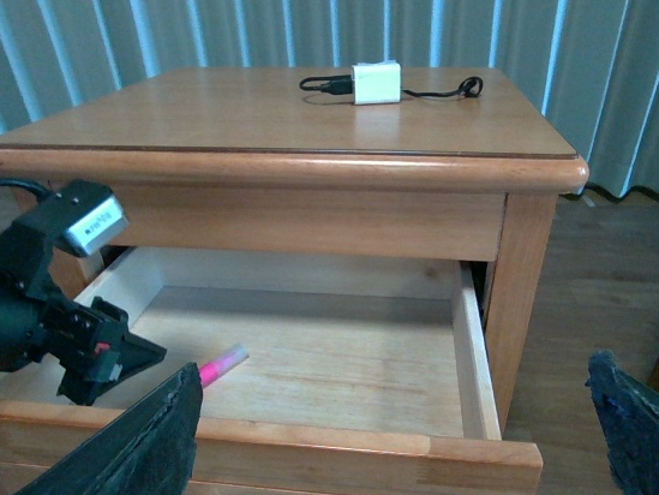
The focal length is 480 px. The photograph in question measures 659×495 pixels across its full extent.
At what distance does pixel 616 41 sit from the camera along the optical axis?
4.211 ft

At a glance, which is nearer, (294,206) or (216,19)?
(294,206)

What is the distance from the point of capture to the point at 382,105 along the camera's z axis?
48.7cm

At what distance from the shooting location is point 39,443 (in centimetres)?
27.6

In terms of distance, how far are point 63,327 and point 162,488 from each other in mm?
254

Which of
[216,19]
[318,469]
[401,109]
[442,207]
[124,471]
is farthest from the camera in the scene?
[216,19]

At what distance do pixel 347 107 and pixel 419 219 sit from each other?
16.7cm

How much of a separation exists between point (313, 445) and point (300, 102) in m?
0.366

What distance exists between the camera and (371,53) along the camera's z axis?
4.749 feet

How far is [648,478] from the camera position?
0.257 ft

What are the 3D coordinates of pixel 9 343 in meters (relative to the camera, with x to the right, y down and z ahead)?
(-0.179, 0.053, 0.270)

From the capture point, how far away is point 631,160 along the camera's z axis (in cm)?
140.9

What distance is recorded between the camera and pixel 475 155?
13.65 inches

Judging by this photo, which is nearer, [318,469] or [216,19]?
[318,469]

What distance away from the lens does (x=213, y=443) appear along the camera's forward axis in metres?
0.250

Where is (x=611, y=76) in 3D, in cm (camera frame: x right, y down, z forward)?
(82.3, -50.0, 137.0)

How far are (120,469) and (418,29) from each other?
4.931 feet

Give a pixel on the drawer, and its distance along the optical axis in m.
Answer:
[474,357], 0.345 m
